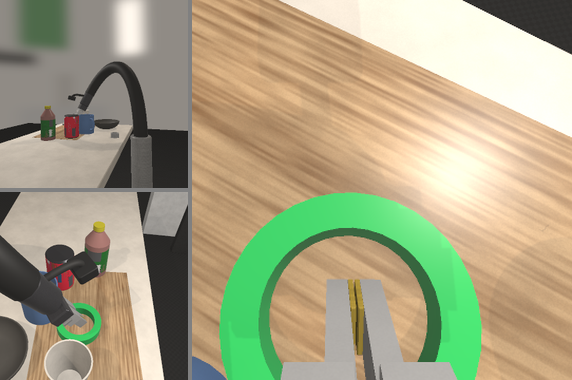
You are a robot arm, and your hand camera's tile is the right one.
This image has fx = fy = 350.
[request] Up or down, in the image from the gripper's camera, to point the fingers at the roll of tape? Tell me briefly.
[reply] Up, in the camera frame.
